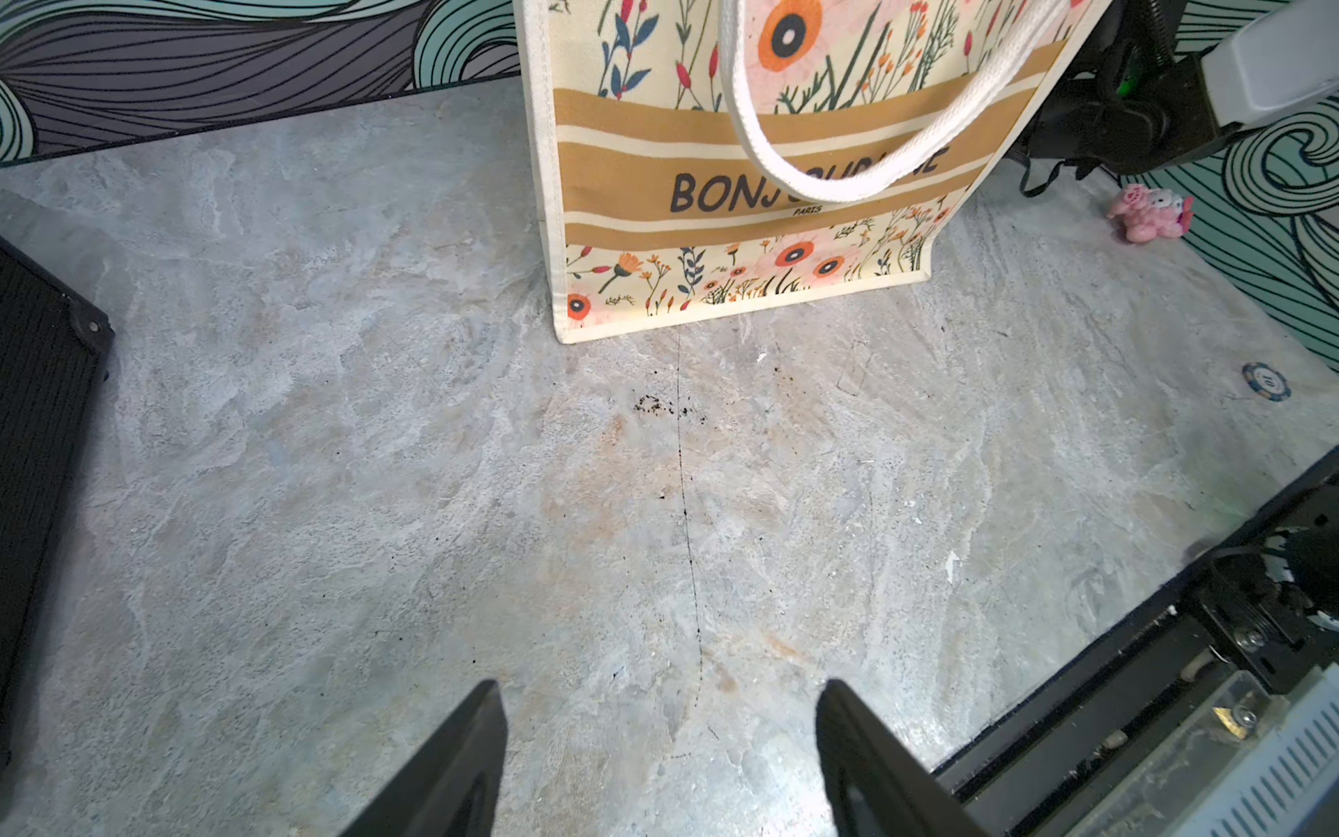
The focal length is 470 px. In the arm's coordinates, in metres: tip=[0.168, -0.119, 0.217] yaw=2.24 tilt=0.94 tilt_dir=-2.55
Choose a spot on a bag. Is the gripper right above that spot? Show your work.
Bag: at (764, 146)
Going straight down, the gripper lands at: (626, 684)
Gap right in the picture: about 0.055 m
Gap up in the picture: about 0.219 m
Picture right, in the arm's axes = (cos(yaw), sin(yaw)) = (cos(2.24), sin(2.24)) = (-0.620, 0.784)
Picture up, in the arm's axes = (-sin(yaw), cos(yaw)) = (-0.784, -0.620)
Move = gap right * picture right + gap up * picture up = 0.055 * (-0.620, 0.784) + 0.219 * (-0.784, -0.620) = (-0.206, -0.093) m
New position = tip + move = (0.168, -0.119) + (-0.206, -0.093) = (-0.038, -0.212) m
Distance to move = sqrt((-0.206)^2 + (-0.093)^2) = 0.226 m
Lined up (within 0.02 m)? 0.226 >= 0.02, so no
